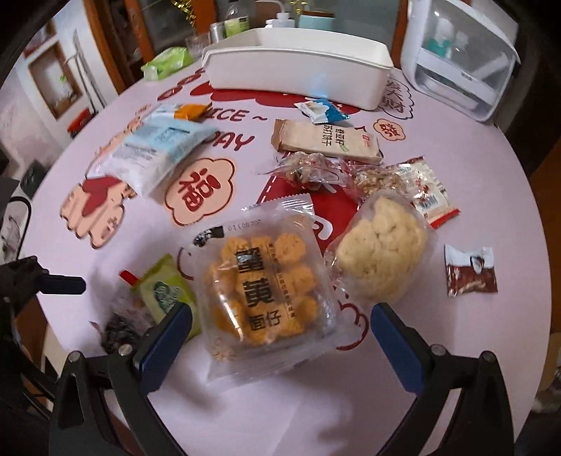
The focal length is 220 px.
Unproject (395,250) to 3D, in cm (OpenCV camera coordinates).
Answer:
(8.1, 0.6, 13.6)

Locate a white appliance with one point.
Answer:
(459,56)

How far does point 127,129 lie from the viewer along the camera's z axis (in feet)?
0.927

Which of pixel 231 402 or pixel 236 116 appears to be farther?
pixel 236 116

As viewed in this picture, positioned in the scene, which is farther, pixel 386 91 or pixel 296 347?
pixel 386 91

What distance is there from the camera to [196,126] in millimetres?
224

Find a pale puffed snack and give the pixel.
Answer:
(382, 249)

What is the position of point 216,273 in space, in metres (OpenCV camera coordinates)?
(-0.040, 0.020, 0.128)

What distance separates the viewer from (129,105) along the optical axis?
1.116ft

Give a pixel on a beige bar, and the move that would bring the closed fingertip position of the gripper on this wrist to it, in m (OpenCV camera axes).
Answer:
[326,140], offset (0.048, -0.146, 0.082)

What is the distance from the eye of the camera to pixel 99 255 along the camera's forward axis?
17.9 cm

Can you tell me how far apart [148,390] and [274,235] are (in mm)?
115

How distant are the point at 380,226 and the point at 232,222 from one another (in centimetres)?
10.4

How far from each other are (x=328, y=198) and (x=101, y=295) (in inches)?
9.98

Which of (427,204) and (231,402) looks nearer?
(231,402)

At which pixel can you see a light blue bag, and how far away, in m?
(165, 151), 0.199 m

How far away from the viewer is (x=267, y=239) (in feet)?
0.455

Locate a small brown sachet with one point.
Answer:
(470, 270)

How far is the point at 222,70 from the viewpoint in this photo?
10.25 inches

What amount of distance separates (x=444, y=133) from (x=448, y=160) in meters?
0.081

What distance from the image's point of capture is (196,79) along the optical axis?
0.351 m

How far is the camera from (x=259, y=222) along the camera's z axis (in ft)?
0.479

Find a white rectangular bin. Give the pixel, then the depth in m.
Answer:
(298, 67), 0.229 m
